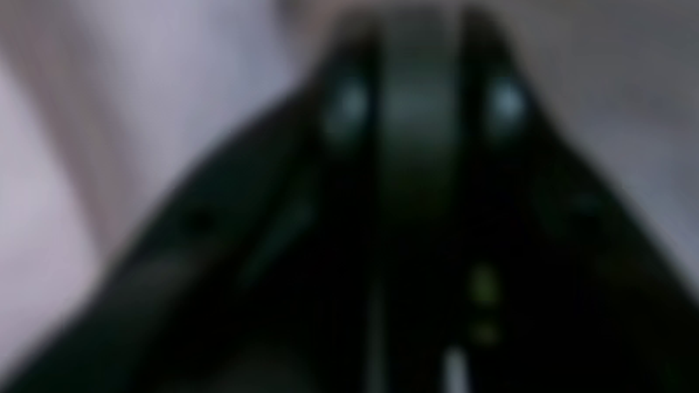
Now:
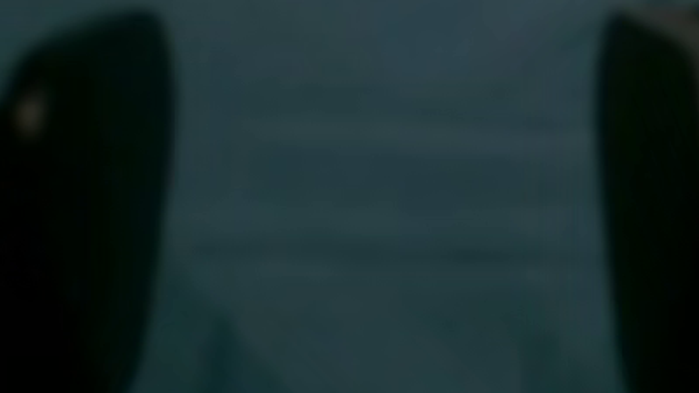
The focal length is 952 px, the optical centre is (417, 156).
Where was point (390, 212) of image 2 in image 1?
out of view
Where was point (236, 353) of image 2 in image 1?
out of view
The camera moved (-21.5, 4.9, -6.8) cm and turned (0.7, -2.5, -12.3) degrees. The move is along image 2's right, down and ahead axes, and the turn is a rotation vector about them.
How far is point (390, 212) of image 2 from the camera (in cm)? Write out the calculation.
Same point in image 1: out of view, so can't triangulate
Estimated depth ~ 17.5 cm
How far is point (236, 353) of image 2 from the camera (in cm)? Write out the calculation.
Same point in image 1: out of view, so can't triangulate
Estimated depth ~ 17.1 cm
